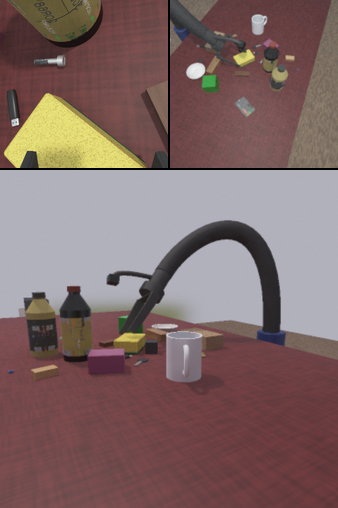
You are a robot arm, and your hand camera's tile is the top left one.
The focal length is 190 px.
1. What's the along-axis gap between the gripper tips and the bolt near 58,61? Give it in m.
0.086 m ahead.
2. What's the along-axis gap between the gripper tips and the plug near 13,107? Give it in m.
0.071 m ahead.
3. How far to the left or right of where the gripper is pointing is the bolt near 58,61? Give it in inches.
Probably 1.2 in left.
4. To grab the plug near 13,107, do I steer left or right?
Going by the photo, left.
